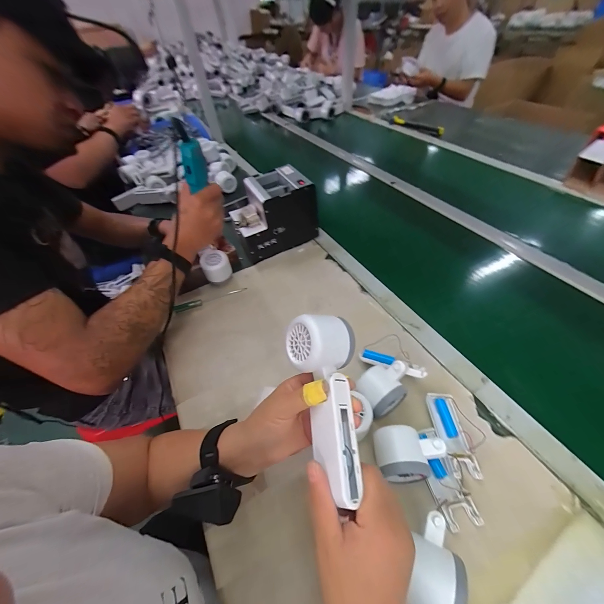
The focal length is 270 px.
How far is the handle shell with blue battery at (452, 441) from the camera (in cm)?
36.7
